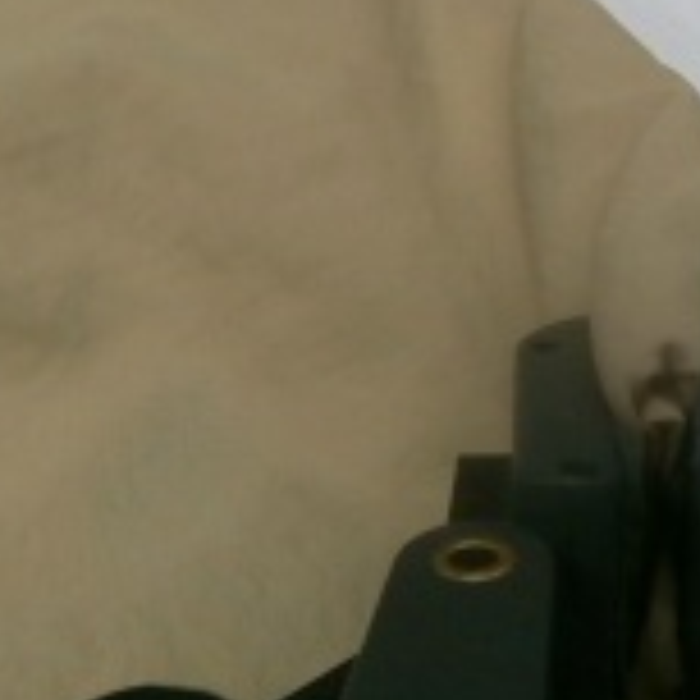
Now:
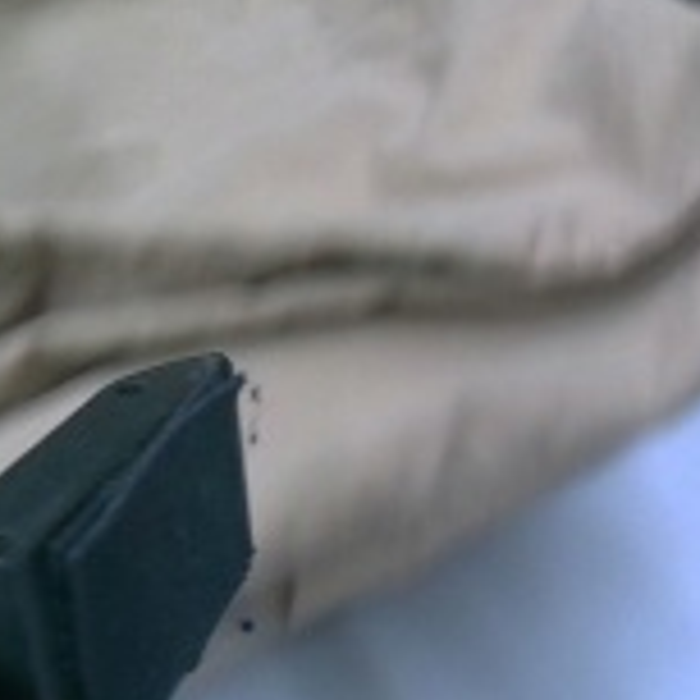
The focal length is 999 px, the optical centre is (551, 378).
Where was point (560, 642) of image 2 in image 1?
out of view
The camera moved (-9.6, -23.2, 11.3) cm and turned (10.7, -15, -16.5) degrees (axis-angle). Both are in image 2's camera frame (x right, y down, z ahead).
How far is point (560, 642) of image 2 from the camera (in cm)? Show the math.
In image 1: out of view, so can't triangulate
Estimated depth ≈ 21.9 cm
